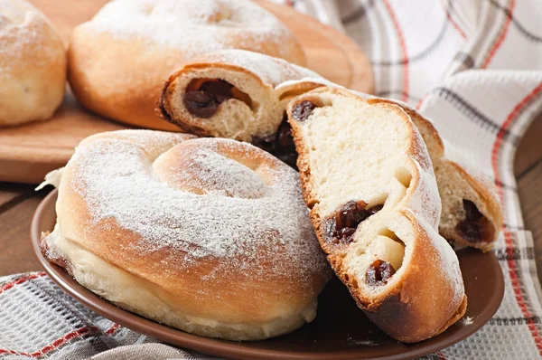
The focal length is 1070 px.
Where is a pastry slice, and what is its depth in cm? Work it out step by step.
Pixel: (377, 212)
Opposite edges: (324, 87), (431, 336)
Span in pixels = √((431 - 324)² + (336 - 87)²) = 271 px
True span ≈ 10.6 cm
Distance = focal length · true span / span in pixels = 1070 · 10.6 / 271 = 41.9 cm
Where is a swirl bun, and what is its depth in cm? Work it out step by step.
Pixel: (189, 233)
Opposite edges: (59, 187), (324, 282)
Span in pixels = √((324 - 59)² + (282 - 187)²) = 282 px
True span ≈ 10.9 cm
Distance = focal length · true span / span in pixels = 1070 · 10.9 / 282 = 41.4 cm
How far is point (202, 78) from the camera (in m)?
0.489
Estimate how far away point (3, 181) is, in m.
0.544
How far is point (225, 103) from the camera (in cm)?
49.0
